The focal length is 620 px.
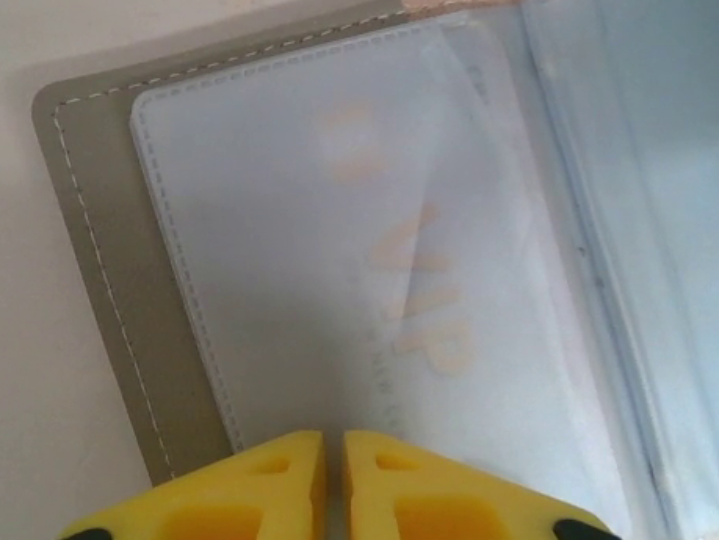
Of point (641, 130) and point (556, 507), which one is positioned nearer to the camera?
point (556, 507)

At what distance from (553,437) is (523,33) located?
69 mm

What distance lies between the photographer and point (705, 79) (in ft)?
0.359

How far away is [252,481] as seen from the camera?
2.93 inches

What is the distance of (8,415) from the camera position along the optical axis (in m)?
0.094

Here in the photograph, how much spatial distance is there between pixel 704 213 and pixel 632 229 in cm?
1.3

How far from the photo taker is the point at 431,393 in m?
0.103

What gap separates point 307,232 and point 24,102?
5.0 centimetres

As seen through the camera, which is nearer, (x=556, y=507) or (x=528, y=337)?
(x=556, y=507)

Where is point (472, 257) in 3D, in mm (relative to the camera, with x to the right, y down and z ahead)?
(19, -2, 104)

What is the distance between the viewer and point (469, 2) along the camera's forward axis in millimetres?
105

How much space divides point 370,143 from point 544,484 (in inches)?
2.49

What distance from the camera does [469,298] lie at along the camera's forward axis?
104 mm

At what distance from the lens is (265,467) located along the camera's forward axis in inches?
3.17

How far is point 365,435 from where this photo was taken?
3.50 inches

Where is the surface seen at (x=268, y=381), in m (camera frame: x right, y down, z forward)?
(-0.015, 0.018, 0.099)

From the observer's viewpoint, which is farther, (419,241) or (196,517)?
(419,241)
